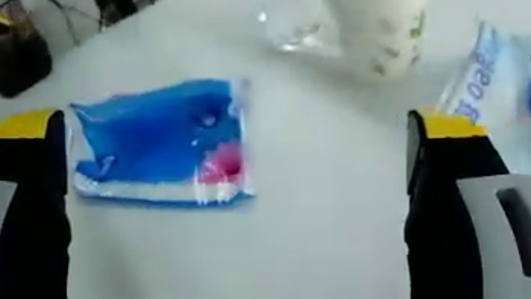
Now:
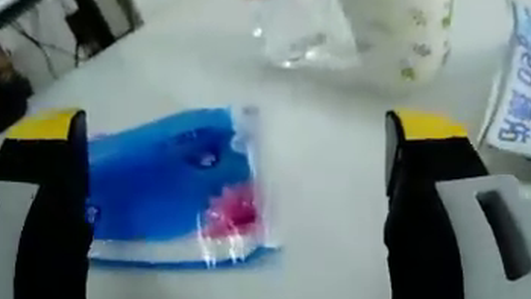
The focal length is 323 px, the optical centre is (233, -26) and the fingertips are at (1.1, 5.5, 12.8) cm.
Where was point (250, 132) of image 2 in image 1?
[244, 101]
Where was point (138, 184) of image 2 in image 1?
[150, 137]
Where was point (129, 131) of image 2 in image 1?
[143, 93]
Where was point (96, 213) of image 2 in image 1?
[113, 160]
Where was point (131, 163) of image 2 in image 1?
[143, 120]
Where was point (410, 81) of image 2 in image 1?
[380, 76]
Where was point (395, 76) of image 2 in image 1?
[367, 70]
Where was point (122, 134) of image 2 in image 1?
[136, 95]
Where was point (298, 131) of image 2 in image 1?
[288, 104]
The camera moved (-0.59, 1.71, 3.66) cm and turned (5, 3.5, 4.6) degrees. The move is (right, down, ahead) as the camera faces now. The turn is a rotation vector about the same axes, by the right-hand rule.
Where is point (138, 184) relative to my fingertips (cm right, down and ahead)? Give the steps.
Same point in image 1: (150, 137)
Lens distortion: too large to triangulate
Estimated depth ≈ 13.7 cm
Right of the camera ≈ -5.0 cm
Down from the camera ≈ 11.0 cm
From the fingertips = (right, down, depth) - fingertips = (-5.0, 11.0, 13.7) - (1.1, 5.5, 12.8) = (-6.1, 5.5, 0.9) cm
If I closed now, would that point be between the fingertips? no
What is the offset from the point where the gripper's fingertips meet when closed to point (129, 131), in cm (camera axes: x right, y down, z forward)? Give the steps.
Same point in image 1: (143, 93)
Lens distortion: too large to triangulate
Estimated depth ≈ 14.5 cm
Right of the camera ≈ -5.3 cm
Down from the camera ≈ 8.1 cm
From the fingertips = (right, down, depth) - fingertips = (-5.3, 8.1, 14.5) - (1.1, 5.5, 12.8) = (-6.4, 2.6, 1.7) cm
If I closed now, would that point be between the fingertips? no
